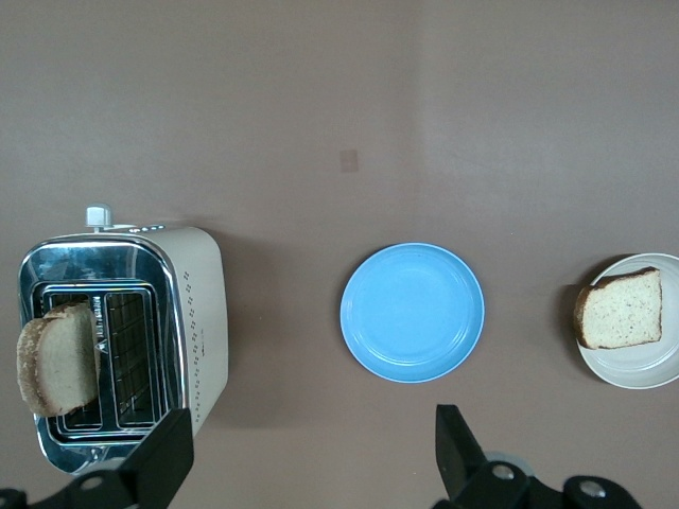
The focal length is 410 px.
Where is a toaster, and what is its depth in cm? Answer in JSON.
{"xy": [150, 281], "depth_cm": 38.7}
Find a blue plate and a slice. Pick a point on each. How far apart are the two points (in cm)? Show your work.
Blue plate: at (411, 310), depth ≈ 57.9 cm
Slice: at (619, 312), depth ≈ 55.8 cm
Gap across the image ≈ 28.3 cm
Depth gap = 57.9 - 55.8 = 2.1 cm
Straight-line distance = √(gap across the image² + depth gap²) = √(28.3² + 2.1²) = 28.4 cm
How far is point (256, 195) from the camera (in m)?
0.558
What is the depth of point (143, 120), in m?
0.541
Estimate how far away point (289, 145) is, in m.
0.550
